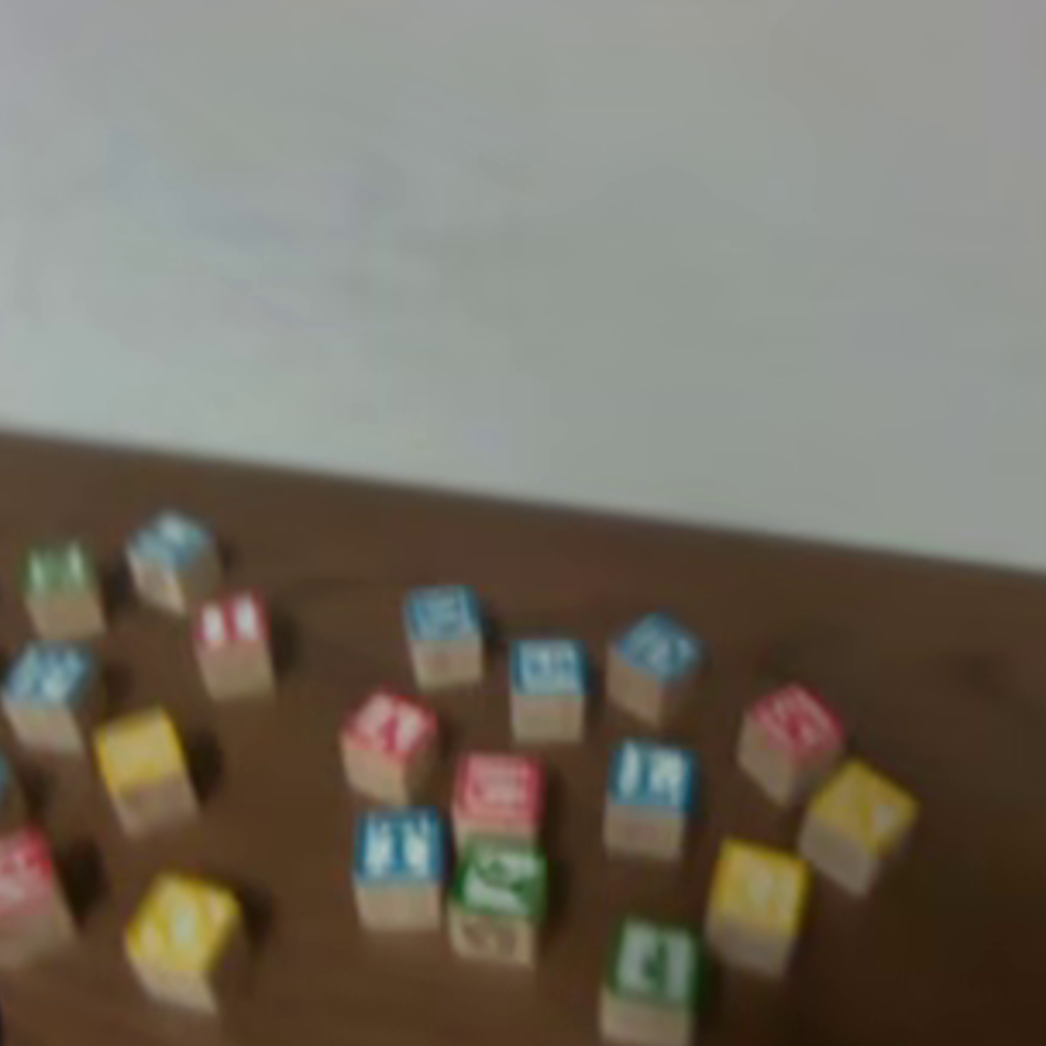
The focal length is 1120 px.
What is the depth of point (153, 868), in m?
0.436
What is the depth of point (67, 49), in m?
0.499
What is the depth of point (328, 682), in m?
0.511
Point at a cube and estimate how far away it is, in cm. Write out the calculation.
Pixel: (184, 930)
Endpoints: (169, 1003), (204, 881)
Apparent size = √((204 - 169)² + (1003 - 881)²) = 127 px
True size ≈ 4.3 cm
Distance from the camera = focal length · true size / apparent size = 1120 · 4.3 / 127 = 37.9 cm
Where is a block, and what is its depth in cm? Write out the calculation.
Pixel: (758, 892)
Endpoints: (739, 969), (769, 853)
Apparent size = √((769 - 739)² + (969 - 853)²) = 120 px
True size ≈ 4.4 cm
Distance from the camera = focal length · true size / apparent size = 1120 · 4.4 / 120 = 41.1 cm
